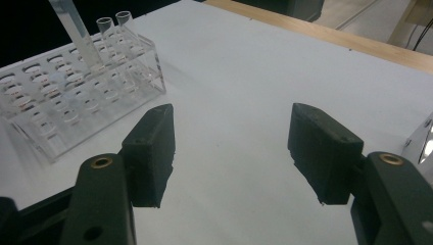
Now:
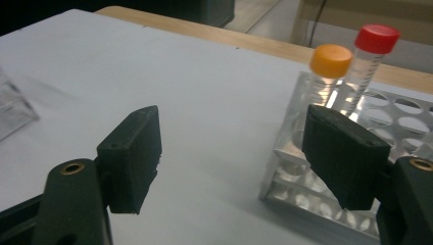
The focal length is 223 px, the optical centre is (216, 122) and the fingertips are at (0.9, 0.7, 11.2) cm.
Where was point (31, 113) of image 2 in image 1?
[161, 87]
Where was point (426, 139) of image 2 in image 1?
out of view
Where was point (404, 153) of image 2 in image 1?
out of view
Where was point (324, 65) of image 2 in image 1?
out of view
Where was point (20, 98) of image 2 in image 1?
[159, 73]
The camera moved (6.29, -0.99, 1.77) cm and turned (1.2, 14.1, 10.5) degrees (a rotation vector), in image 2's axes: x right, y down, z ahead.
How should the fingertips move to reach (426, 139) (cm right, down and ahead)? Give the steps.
Match in image 1: out of view, so can't triangulate
Depth by eye ≈ 14.9 cm
Right of the camera ≈ 14.2 cm
Down from the camera ≈ 1.1 cm
Offset = (right, down, depth) - fingertips = (14.2, 1.1, 14.9) - (0.9, 0.7, 11.2) = (13.3, 0.4, 3.7) cm
Would closing now pinch that exact spot? no
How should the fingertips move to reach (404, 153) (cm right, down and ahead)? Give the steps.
Match in image 1: out of view, so can't triangulate
Depth by eye ≈ 14.2 cm
Right of the camera ≈ 12.2 cm
Down from the camera ≈ 2.0 cm
Offset = (right, down, depth) - fingertips = (12.2, 2.0, 14.2) - (0.9, 0.7, 11.2) = (11.3, 1.3, 3.0) cm
Would closing now pinch that exact spot? no
